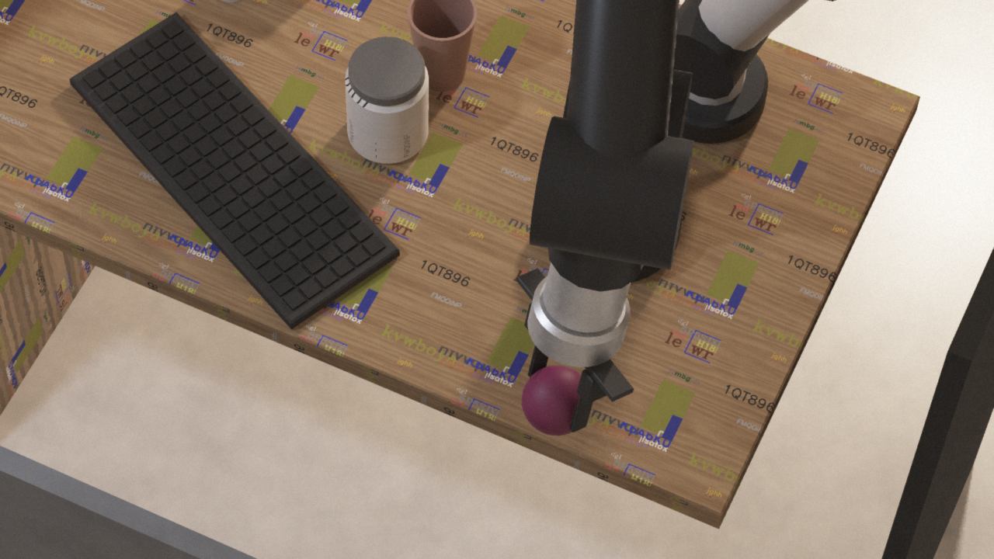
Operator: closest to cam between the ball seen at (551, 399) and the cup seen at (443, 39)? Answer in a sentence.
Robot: The ball is nearer.
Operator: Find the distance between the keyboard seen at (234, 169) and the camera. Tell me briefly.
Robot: Maybe 2.77 m.
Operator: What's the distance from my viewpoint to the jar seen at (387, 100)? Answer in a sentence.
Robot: The camera is 2.70 m from the jar seen at (387, 100).
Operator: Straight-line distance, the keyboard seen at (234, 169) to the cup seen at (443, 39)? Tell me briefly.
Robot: Roughly 0.24 m.
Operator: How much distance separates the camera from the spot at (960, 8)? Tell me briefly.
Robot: Close to 3.74 m.
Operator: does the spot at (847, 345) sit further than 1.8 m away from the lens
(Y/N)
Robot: Y
